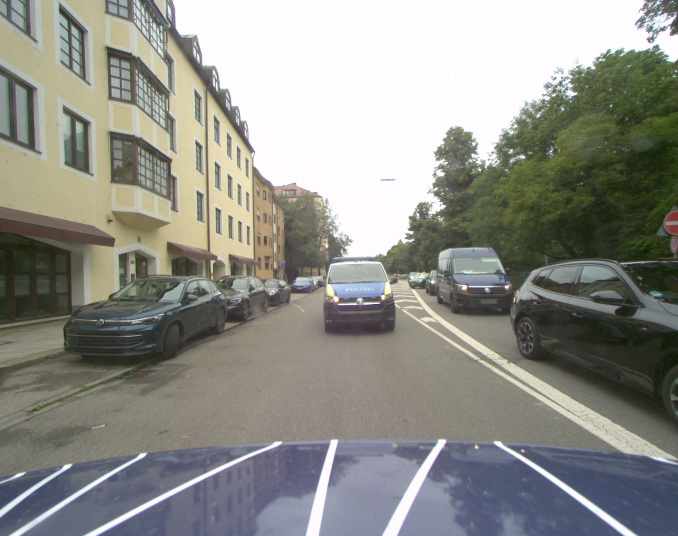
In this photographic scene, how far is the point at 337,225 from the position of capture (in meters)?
62.6

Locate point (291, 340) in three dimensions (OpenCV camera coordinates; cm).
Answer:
(-124, 190, 823)

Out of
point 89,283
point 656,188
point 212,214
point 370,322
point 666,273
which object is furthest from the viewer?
point 212,214

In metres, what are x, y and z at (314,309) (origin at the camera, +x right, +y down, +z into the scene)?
(-1.26, 2.05, 15.81)

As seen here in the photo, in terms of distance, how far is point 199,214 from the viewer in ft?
68.4

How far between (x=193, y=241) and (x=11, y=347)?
41.1ft

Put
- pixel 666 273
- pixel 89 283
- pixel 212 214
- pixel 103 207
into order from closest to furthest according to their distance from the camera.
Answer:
pixel 89 283
pixel 103 207
pixel 666 273
pixel 212 214

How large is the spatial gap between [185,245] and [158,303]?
11266 mm

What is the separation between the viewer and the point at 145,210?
13.0 m

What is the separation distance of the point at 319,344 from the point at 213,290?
361 centimetres

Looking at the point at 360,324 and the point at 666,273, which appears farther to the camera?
the point at 666,273

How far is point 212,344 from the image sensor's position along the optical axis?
8.27 metres

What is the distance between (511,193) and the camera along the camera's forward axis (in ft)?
64.7

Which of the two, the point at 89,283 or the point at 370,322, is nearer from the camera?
the point at 370,322

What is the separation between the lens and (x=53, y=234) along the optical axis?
8647 millimetres

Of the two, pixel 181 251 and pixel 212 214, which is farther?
pixel 212 214

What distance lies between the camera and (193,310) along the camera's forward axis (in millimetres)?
7245

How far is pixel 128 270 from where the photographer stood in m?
13.5

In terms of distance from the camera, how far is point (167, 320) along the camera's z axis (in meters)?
6.15

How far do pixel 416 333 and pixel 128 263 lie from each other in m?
12.2

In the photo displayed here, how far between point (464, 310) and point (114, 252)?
13.2 metres

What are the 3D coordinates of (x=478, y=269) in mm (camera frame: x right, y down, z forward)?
(5654, 70, 13051)

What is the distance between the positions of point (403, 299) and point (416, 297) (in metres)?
1.74
